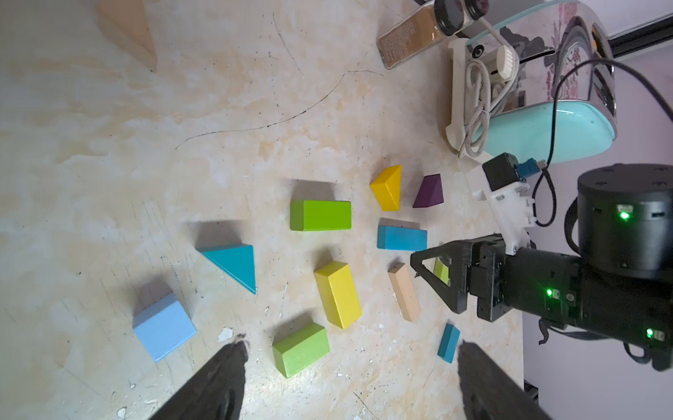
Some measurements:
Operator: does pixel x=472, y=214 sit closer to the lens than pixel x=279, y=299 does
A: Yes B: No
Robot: B: No
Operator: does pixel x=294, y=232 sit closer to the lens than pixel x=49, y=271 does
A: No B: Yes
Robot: A: No
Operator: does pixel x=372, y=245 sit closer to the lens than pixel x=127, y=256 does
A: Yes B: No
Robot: B: No
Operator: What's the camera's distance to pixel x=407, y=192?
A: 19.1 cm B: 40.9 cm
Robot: B: 40.9 cm
